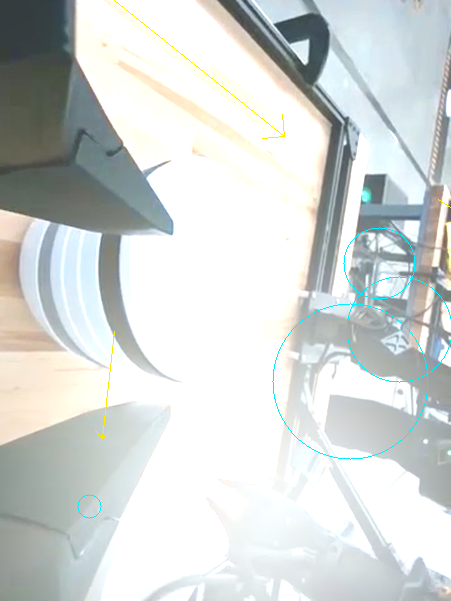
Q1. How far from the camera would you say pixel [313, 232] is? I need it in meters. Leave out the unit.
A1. 0.74

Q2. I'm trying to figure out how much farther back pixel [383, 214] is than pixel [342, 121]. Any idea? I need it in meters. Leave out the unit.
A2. 1.23

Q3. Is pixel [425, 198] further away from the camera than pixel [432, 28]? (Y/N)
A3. N

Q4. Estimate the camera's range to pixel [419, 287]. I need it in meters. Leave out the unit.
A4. 1.65

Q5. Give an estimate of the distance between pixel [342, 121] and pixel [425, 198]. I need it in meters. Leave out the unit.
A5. 1.12

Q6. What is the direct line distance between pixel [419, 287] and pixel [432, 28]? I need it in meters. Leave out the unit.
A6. 4.19

